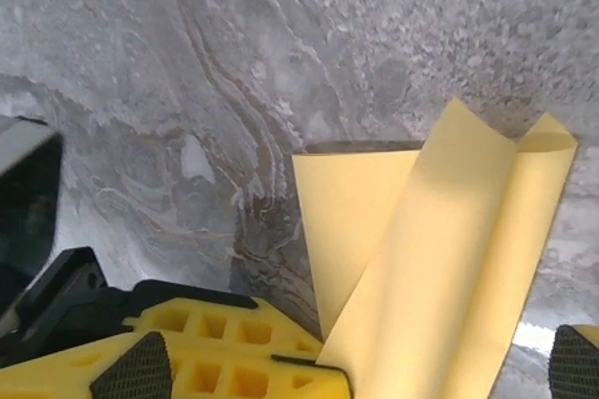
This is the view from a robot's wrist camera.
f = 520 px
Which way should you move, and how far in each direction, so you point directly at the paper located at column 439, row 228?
1.8 centimeters to the right / 0.9 centimeters up
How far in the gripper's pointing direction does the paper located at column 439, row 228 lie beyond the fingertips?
~2.7 centimeters
